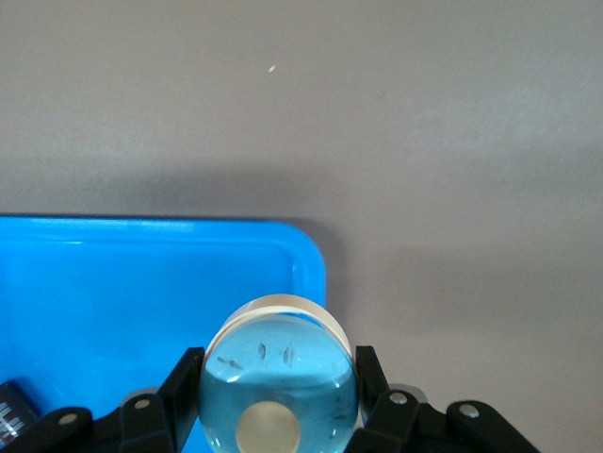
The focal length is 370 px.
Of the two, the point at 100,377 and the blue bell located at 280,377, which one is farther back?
It would be the point at 100,377.

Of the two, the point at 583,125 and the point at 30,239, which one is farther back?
It would be the point at 30,239.

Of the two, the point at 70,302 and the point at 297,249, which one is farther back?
It would be the point at 70,302.

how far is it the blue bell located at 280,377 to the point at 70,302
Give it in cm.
About 27 centimeters apart.

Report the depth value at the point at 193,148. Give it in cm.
Roughly 27 centimeters from the viewpoint.

